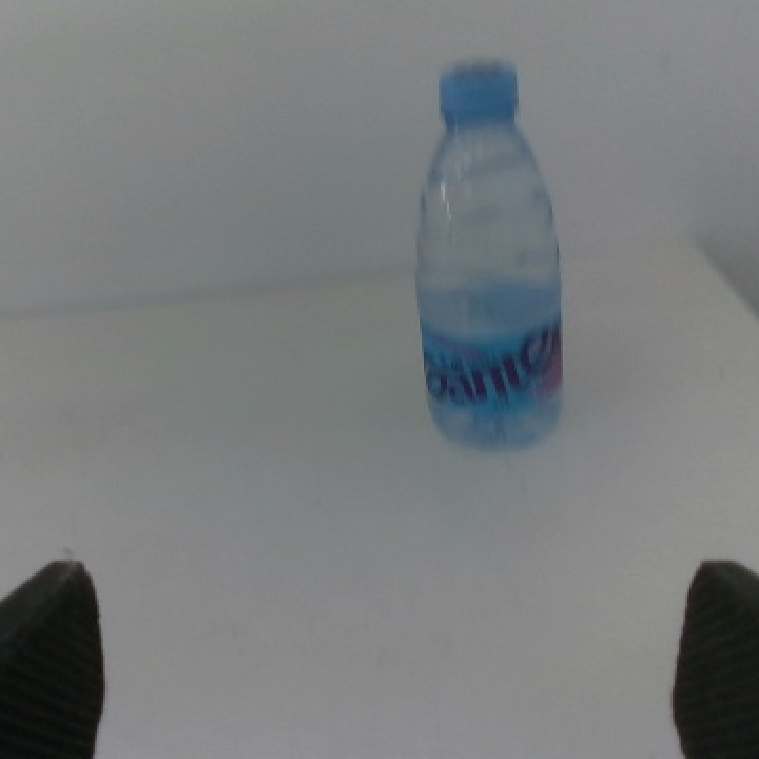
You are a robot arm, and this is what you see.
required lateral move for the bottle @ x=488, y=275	Right
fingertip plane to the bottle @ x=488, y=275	28.9 cm
